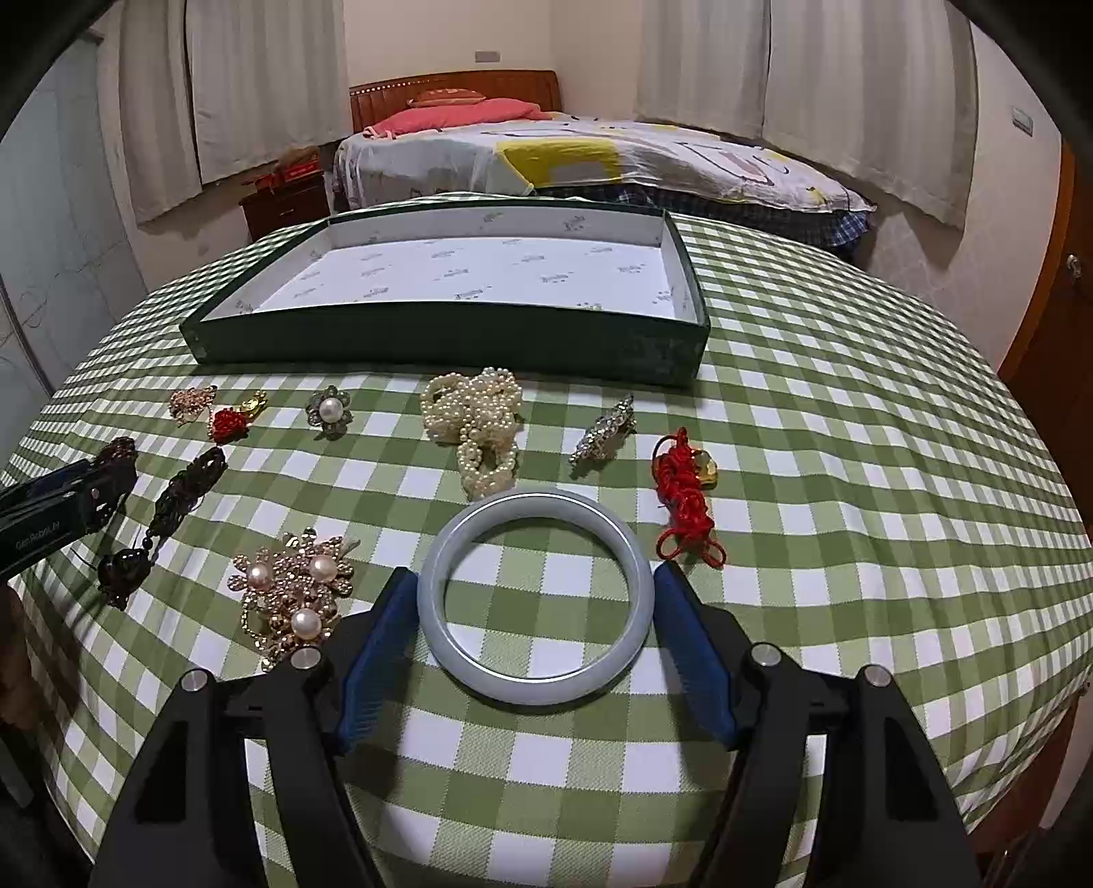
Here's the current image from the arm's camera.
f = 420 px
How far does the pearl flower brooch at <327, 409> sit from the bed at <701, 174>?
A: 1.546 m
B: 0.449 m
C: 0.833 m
C
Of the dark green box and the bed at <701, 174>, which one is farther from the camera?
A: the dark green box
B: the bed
B
